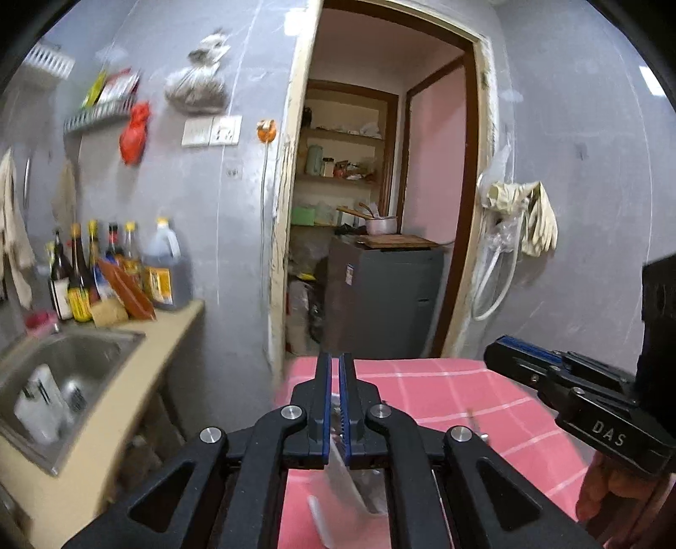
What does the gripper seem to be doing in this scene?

Handling something over the table

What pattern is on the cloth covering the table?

It has pale lines crossing to form large checks.

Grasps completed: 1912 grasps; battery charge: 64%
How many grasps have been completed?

1912 grasps

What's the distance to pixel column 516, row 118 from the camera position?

approximately 0.667m

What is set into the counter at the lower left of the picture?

A metal sink

